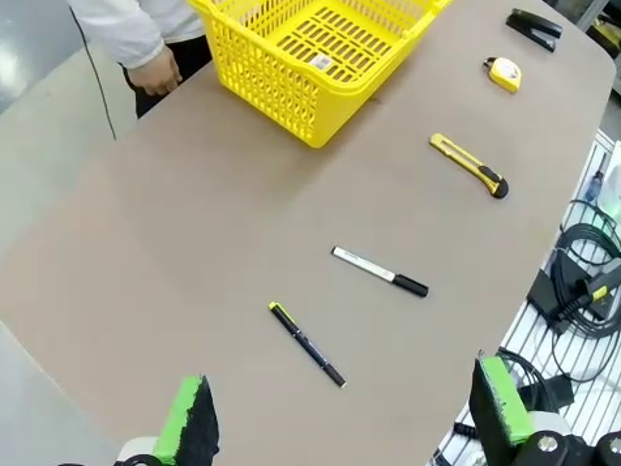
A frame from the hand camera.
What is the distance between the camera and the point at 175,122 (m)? 0.649 m
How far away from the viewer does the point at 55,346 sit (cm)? 51.2 cm
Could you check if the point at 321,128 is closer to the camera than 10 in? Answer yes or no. No
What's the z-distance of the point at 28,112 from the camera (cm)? 162.7 cm
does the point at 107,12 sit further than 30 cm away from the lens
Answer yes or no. Yes
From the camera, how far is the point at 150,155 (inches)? 24.5 in
